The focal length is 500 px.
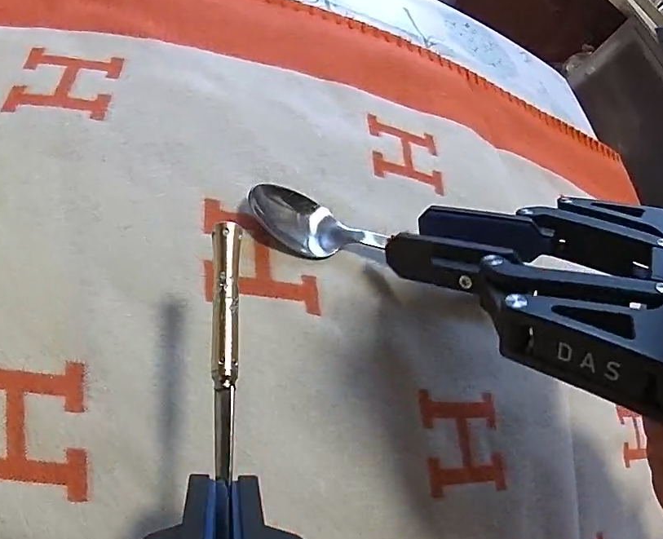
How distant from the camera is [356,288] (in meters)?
0.208

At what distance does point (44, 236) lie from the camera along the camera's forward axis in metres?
0.156

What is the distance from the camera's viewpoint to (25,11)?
0.654 feet

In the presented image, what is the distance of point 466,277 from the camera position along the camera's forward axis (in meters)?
0.178

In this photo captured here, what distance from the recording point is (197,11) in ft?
0.822

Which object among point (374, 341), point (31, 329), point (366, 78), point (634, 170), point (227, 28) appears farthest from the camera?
point (634, 170)

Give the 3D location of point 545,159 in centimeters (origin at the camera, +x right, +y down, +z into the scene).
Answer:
(16.7, -8.9, 35.9)

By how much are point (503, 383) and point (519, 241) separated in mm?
72

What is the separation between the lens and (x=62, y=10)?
21.0 centimetres

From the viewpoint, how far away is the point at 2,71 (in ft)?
0.584

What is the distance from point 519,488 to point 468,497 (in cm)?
3.5

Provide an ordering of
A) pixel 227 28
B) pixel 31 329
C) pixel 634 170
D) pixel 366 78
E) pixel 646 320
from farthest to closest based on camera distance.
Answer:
pixel 634 170
pixel 366 78
pixel 227 28
pixel 31 329
pixel 646 320

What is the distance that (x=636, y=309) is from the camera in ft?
0.399

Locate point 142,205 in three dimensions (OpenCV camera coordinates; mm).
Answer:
(-70, -26, 179)

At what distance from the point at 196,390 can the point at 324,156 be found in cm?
12.9

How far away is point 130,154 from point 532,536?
24.5 cm

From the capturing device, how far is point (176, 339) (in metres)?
0.162

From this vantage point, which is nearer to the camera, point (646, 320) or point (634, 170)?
point (646, 320)

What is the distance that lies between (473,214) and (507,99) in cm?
22.1

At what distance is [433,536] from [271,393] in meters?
0.087

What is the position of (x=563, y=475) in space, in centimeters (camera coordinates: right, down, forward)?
(12.6, 9.8, 22.5)

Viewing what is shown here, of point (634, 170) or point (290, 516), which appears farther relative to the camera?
point (634, 170)

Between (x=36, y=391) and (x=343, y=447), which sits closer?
(x=36, y=391)
